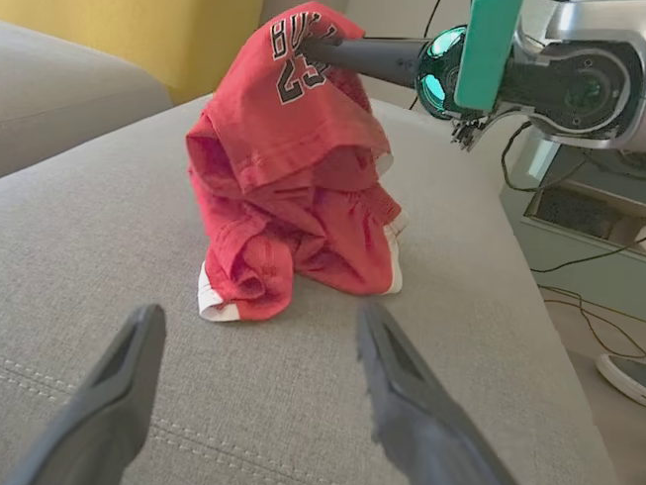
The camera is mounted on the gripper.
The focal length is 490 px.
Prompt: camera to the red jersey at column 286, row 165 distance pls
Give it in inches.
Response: 11.4

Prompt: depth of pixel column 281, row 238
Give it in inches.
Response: 12.4

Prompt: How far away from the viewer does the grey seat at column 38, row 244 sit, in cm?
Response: 30.8

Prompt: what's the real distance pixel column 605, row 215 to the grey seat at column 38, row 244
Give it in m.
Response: 1.409

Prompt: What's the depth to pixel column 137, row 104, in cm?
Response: 82.4

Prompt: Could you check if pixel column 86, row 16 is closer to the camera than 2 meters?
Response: yes

